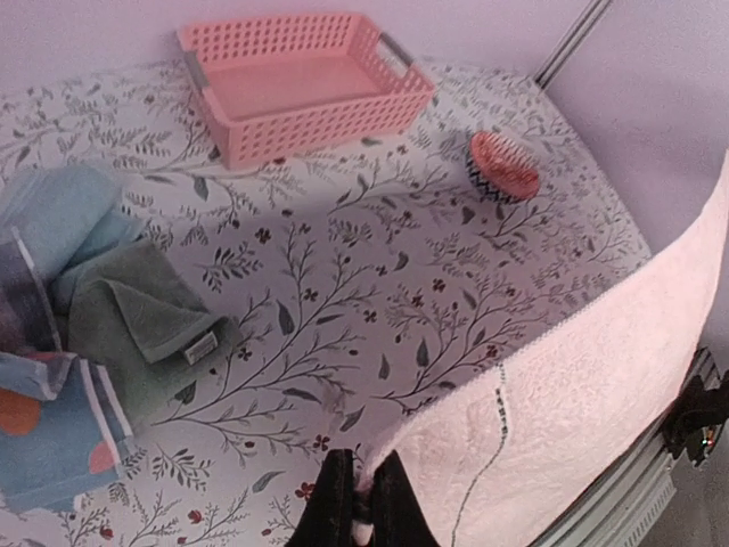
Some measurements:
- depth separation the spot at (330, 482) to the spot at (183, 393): 9 inches.
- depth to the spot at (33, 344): 9 inches.
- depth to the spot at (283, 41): 19 inches.
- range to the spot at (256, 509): 11 inches.
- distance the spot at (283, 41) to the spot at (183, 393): 19 inches.
